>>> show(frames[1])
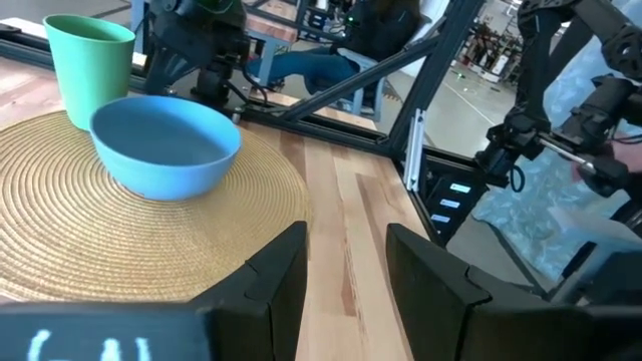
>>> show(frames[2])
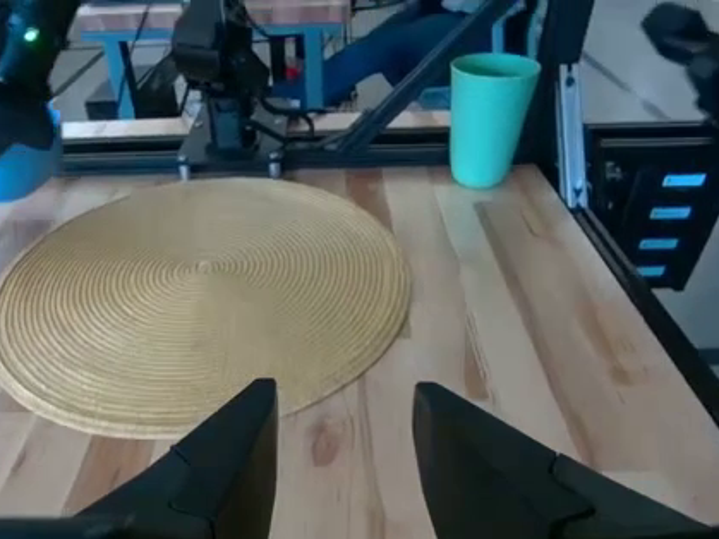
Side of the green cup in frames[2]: right.
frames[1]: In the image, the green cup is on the left.
